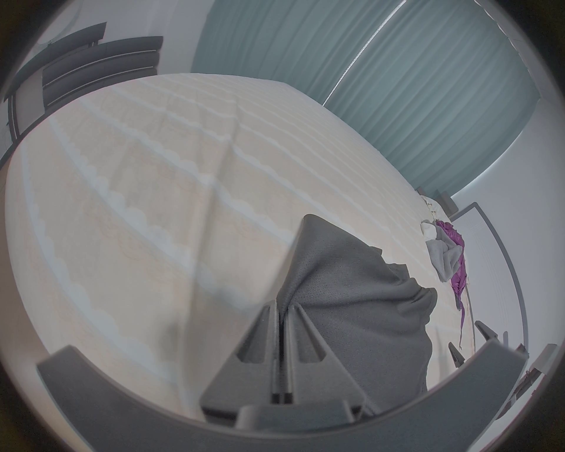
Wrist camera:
Work out which of the point at (232,327) and the point at (272,244) is closer to the camera. Reply in plain English. Measured from the camera, the closer of the point at (232,327) and the point at (272,244) is the point at (232,327).
For this image, is the point at (270,256) less than 0.2 m away from the camera? (Y/N) Y
distance from the point at (272,244) to the point at (218,123)? Reply in plain English. From the point at (272,244) to the point at (218,123) it is 0.217 m.
Does the point at (229,152) fall at a range of less than 0.4 m from the camera? (Y/N) Y
what depth is the point at (184,130) at
Reply in plain English. Seen from the camera, the point at (184,130) lies at a depth of 0.169 m.
What depth does the camera see the point at (293,207) at? Reply in plain English. From where the picture was taken, the point at (293,207) is about 0.188 m away.
what depth is the point at (218,123) at
Reply in plain English. The photo places the point at (218,123) at a depth of 0.210 m.
